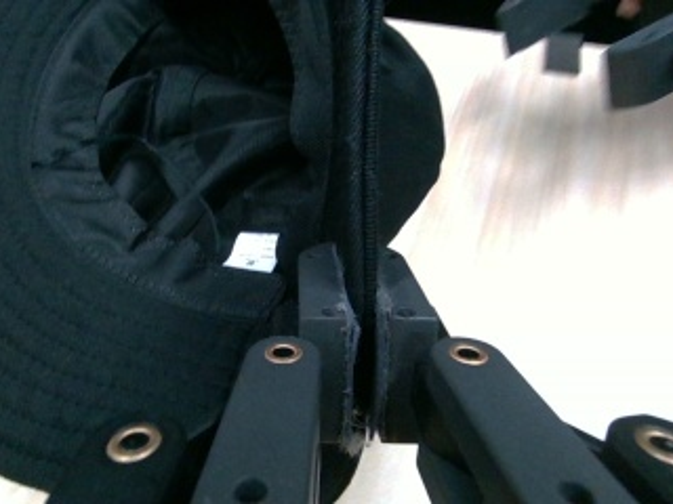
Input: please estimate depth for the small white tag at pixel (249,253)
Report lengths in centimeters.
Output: about 20.6 cm
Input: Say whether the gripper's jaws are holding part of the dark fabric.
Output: Yes, the jaws are pinching a dark fabric edge.
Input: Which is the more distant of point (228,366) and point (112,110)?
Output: point (112,110)
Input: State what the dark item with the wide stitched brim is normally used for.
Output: Wearing on the head
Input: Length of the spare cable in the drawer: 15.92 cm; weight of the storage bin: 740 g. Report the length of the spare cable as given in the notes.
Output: 15.92 cm
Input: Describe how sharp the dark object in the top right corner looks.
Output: It looks blurry and out of focus.
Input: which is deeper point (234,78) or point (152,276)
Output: point (234,78)
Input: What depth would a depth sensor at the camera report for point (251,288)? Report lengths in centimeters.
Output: about 19.4 cm
